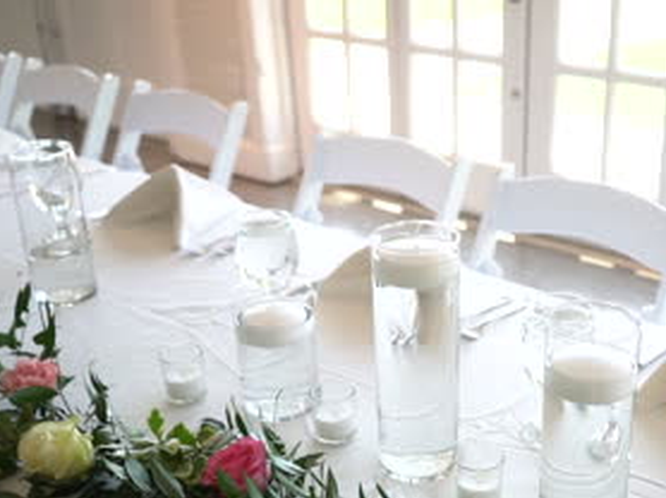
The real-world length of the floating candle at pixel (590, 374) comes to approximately 0.07 meters.
